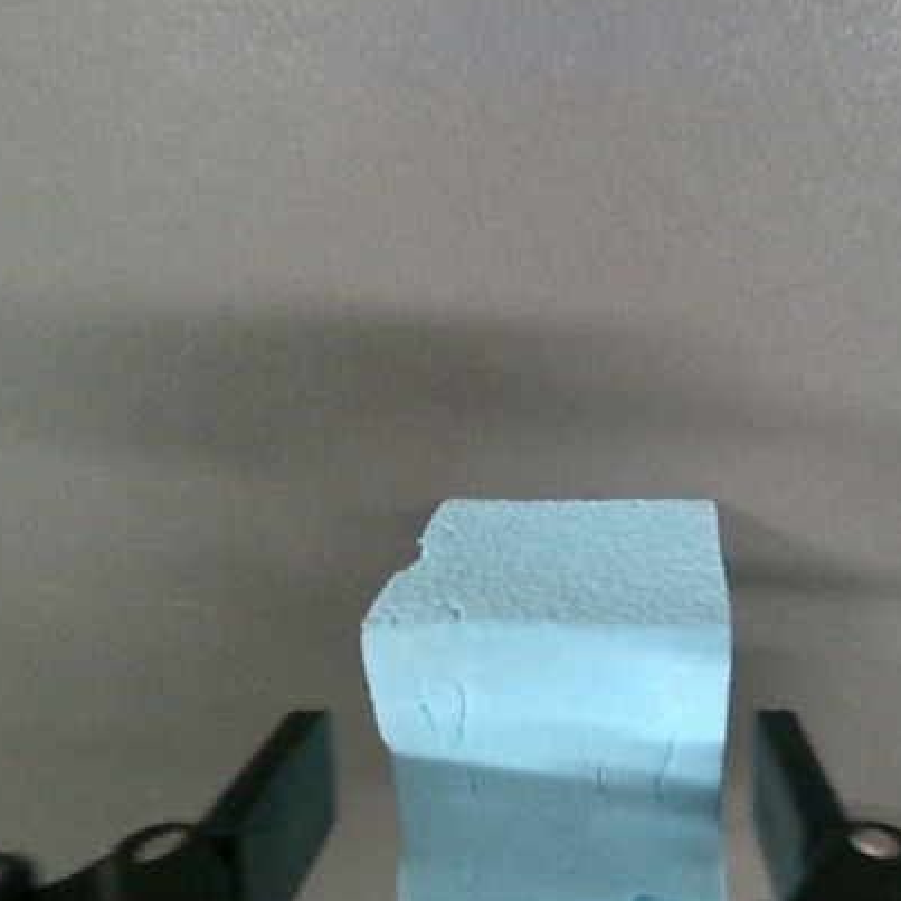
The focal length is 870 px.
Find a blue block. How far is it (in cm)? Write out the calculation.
Location: (546, 656)
Opposite edges: (381, 726), (725, 726)
Apparent span = 725 - 381 = 344 px
True span ~ 5.4 cm
Distance = focal length * true span / apparent span = 870 * 5.4 / 344 = 13.7 cm
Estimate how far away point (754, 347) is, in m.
0.18
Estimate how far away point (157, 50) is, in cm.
17.0
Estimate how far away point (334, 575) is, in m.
0.20
